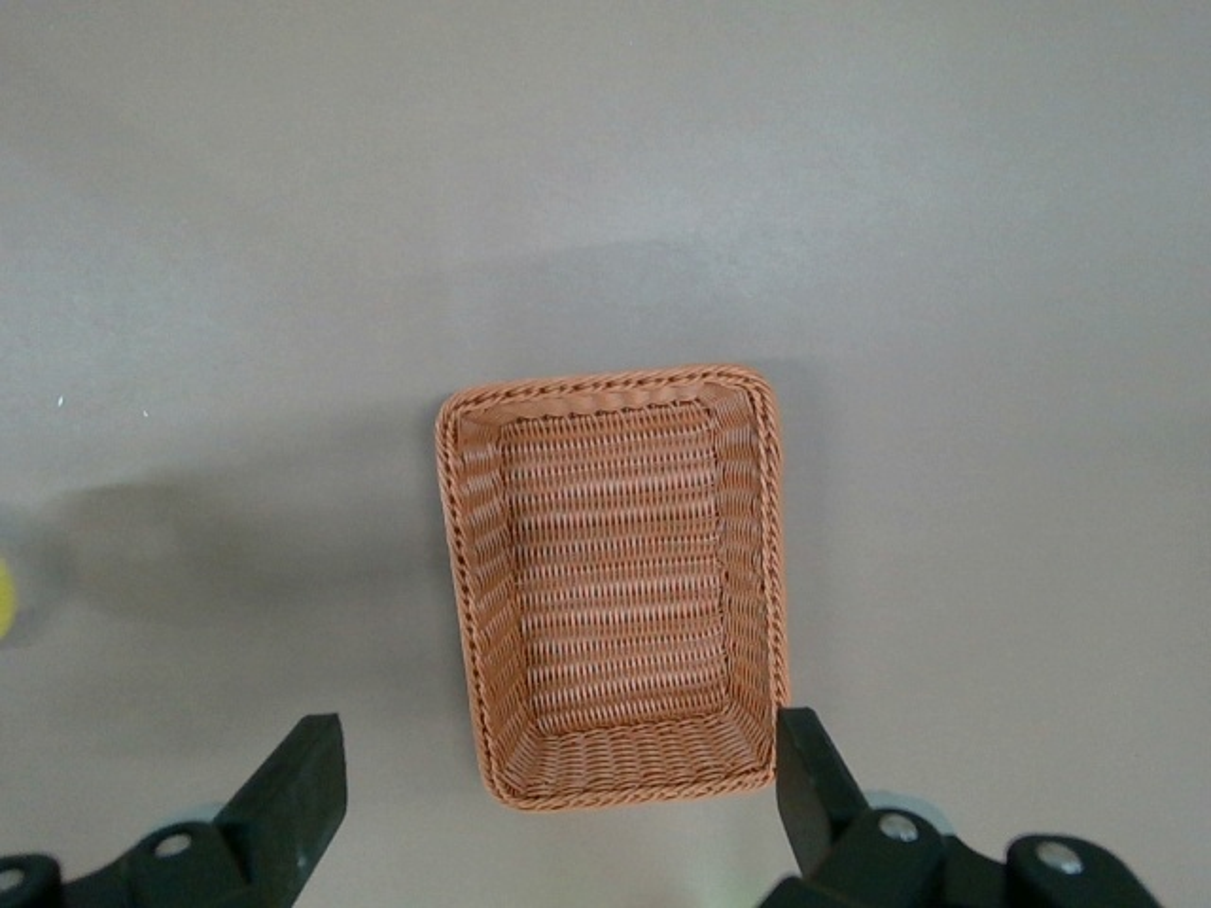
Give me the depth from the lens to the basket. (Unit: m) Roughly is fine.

0.59 m

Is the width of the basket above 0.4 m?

no

